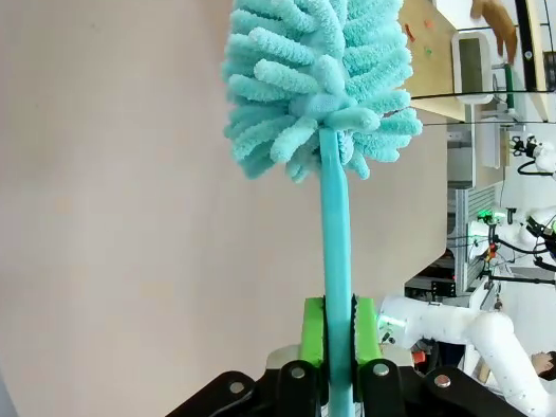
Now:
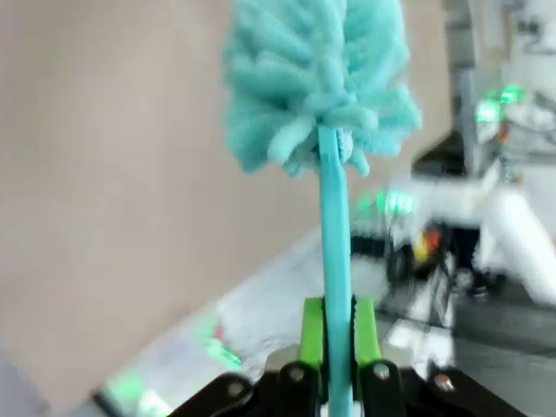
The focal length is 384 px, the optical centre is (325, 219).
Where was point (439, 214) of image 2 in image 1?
[428, 335]
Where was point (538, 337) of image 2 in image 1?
out of view
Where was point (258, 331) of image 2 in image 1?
out of view
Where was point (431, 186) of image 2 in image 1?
[423, 306]
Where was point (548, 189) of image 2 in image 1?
[532, 308]
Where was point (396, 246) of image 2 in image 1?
hidden
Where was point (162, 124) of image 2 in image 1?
[195, 232]
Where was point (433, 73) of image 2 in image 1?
[435, 198]
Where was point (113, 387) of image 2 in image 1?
out of view
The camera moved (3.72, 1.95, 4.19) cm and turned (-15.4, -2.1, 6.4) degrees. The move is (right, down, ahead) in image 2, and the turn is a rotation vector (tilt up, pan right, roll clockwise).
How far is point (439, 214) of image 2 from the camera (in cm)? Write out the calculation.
In image 1: (428, 335)
Lens distortion: too large to triangulate
Estimated depth ≈ 106.6 cm
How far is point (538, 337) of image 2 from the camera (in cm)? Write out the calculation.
In image 1: out of view, so can't triangulate
Estimated depth ≈ 327.6 cm
